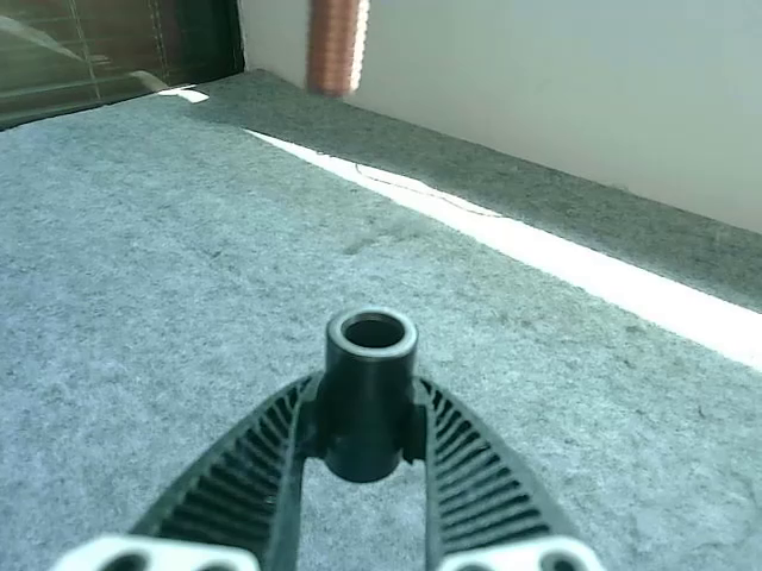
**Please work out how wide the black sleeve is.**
Roughly 2 centimeters.

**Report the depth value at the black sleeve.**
Somewhere near 11 centimeters.

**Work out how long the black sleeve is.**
4 centimeters end to end.

